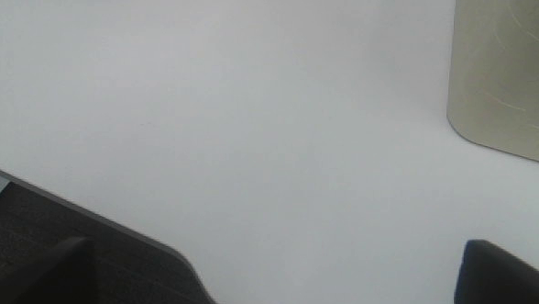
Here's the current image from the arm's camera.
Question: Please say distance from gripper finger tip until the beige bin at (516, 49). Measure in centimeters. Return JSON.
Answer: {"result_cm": 27.9}

